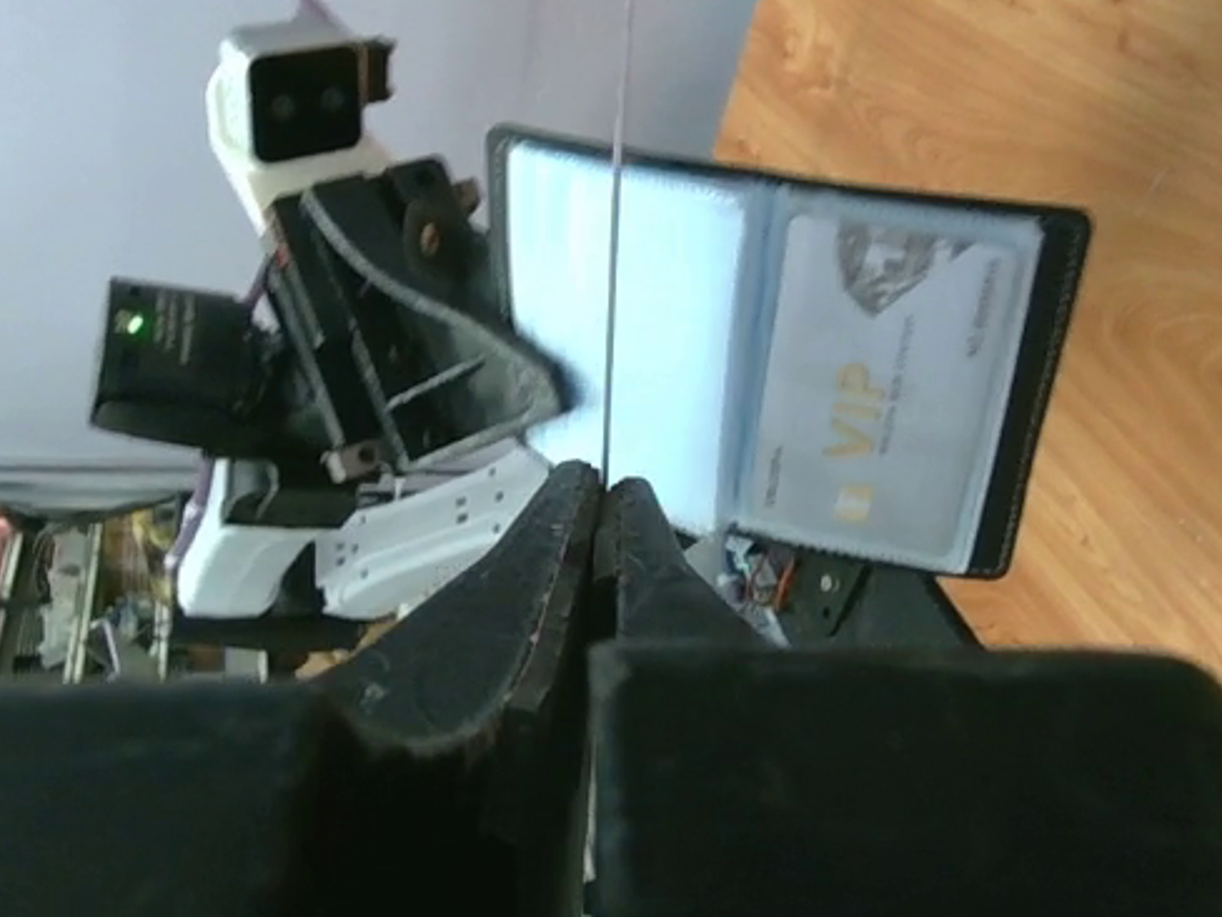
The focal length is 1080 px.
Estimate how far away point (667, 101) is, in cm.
83.3
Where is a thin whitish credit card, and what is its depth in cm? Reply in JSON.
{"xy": [895, 301], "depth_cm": 25.7}
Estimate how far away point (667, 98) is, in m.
0.833
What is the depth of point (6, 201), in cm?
73.6
